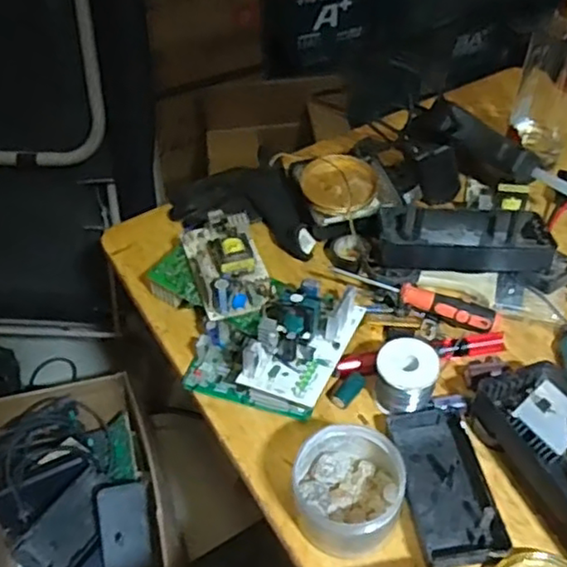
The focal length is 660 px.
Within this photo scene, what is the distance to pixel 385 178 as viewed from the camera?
735mm

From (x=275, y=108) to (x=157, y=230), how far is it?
2.324 feet

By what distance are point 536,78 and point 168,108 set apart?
797 millimetres

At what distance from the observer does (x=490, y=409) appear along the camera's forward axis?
54.4 cm

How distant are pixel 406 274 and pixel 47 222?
0.723 m

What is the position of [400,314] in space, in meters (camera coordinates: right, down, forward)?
(0.114, 0.031, 0.637)

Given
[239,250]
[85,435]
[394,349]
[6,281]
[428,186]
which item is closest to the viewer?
[394,349]

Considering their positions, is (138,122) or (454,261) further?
(138,122)

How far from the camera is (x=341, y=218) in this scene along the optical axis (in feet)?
2.279

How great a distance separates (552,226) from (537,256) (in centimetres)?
11.3

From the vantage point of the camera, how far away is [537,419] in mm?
519

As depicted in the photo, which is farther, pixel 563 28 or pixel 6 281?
pixel 6 281

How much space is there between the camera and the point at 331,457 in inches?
20.59

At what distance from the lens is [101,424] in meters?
1.071

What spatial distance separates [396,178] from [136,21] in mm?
368

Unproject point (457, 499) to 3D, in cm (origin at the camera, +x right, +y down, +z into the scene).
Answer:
(13.9, 17.2, 51.4)

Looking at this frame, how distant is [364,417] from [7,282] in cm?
81.2

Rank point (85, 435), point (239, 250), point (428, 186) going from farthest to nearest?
point (85, 435) → point (428, 186) → point (239, 250)

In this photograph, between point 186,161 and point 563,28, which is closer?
point 563,28

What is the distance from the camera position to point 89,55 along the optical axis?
0.828m

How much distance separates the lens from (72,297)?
1193 millimetres

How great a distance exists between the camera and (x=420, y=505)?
0.513m

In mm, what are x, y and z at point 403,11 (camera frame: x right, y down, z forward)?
(247, -559, 1371)
